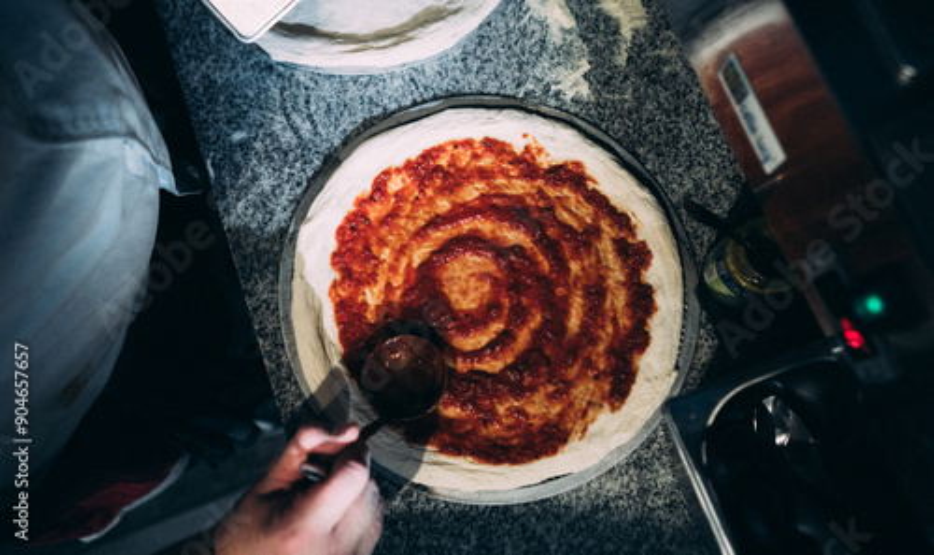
- Planning a pinch grasp on the ladle near (395,389): how wide is it? Roughly is fine.
- Maybe 6 centimetres.
- Not the length, the width: how wide is the pizza dough near (325,329)? Roughly is fine.
- Around 33 centimetres across.
- Quick one: is the round pizza pan near (593,137) under 18 centimetres wide?
- Nope
